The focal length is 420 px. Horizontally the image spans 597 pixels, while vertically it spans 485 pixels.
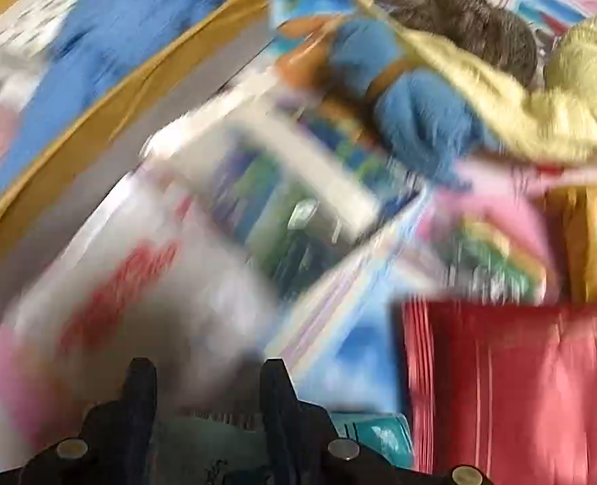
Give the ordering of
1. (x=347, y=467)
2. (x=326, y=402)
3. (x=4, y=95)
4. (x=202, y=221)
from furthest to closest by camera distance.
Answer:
(x=4, y=95), (x=202, y=221), (x=326, y=402), (x=347, y=467)

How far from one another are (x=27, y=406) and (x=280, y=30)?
21.0 cm

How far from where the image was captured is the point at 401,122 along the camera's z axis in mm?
152

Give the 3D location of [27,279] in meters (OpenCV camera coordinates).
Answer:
(-0.098, 0.013, 0.128)

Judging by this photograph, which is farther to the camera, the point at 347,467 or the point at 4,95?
the point at 4,95

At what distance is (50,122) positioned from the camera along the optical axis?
5.26 inches

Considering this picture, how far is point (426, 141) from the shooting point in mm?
151

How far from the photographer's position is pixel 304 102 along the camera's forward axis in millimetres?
162

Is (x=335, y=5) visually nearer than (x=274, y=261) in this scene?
No

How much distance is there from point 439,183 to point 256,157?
73 mm

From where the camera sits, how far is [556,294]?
145 mm

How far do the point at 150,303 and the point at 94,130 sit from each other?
0.062 m

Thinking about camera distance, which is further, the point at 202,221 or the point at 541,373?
the point at 202,221

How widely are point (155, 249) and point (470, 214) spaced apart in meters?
0.115

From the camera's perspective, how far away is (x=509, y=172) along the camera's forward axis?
0.167 meters

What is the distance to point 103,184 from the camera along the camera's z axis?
13.8cm

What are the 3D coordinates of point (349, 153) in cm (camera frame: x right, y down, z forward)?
(2.0, -3.3, 15.3)

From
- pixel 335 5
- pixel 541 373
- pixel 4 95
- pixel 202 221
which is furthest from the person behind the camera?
pixel 335 5

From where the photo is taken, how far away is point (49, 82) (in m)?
0.139

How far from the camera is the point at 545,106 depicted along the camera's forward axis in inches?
5.54

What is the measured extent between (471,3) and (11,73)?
24.1 centimetres

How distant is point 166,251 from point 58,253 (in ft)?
0.137

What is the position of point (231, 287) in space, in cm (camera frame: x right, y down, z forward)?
(-2.3, 1.6, 14.2)
